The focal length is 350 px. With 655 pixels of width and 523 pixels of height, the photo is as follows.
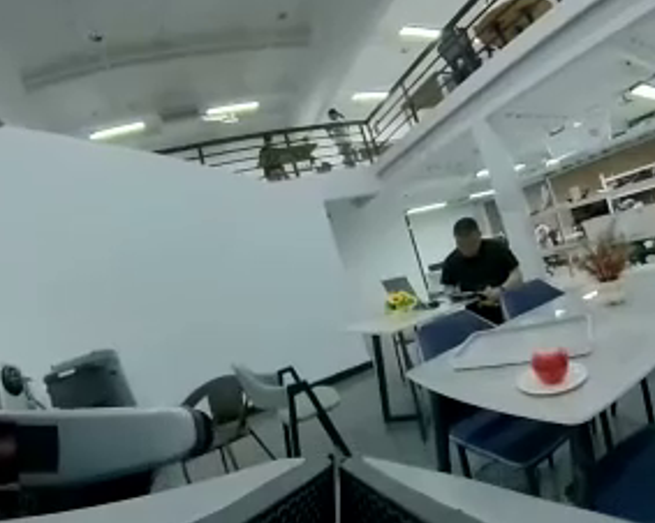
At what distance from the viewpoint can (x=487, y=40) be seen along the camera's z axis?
3.579 metres

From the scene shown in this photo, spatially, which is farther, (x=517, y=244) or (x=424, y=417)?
(x=517, y=244)

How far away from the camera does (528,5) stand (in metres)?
2.971

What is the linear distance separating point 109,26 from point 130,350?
5.279 m

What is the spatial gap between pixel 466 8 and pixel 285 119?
19.198 feet

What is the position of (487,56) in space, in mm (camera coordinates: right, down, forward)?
(1895, -2504, 3736)

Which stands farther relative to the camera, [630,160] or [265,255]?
[630,160]

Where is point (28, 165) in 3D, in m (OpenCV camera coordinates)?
(-2.820, -0.964, 2.731)

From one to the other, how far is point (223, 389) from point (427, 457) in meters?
1.318

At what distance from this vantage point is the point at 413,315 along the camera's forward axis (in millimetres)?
1955

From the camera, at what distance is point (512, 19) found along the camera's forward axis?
3.198 m

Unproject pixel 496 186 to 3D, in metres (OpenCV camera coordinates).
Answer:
(1.842, -0.848, 3.601)

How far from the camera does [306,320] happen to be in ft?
11.947

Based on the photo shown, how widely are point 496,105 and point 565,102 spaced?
1.792m

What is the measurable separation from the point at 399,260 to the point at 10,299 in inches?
233.25

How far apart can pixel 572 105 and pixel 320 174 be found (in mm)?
3855

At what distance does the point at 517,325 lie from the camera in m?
1.151

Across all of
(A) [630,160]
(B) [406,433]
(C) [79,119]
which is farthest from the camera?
(C) [79,119]

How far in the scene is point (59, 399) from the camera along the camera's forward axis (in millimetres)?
2185

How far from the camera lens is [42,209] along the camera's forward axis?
275.0 centimetres

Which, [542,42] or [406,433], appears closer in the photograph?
[406,433]

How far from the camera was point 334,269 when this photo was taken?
12.662ft

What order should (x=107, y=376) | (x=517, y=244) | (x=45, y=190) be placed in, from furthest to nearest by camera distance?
(x=517, y=244) > (x=45, y=190) > (x=107, y=376)
